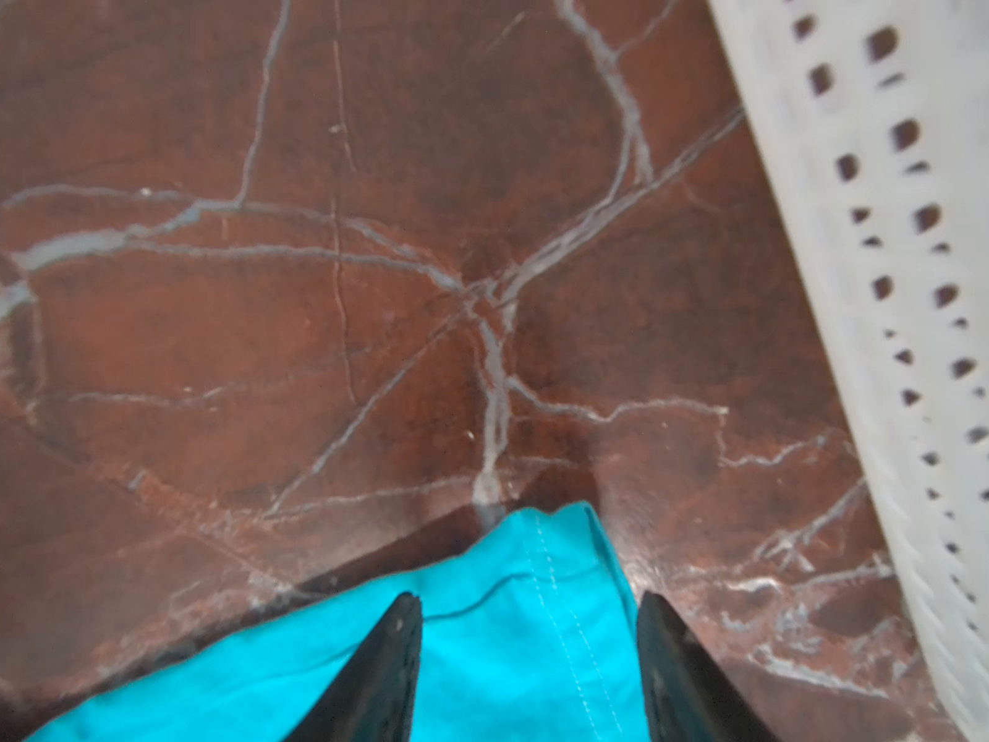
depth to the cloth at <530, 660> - 113 mm
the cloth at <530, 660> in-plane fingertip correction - Right 2 mm / down 29 mm
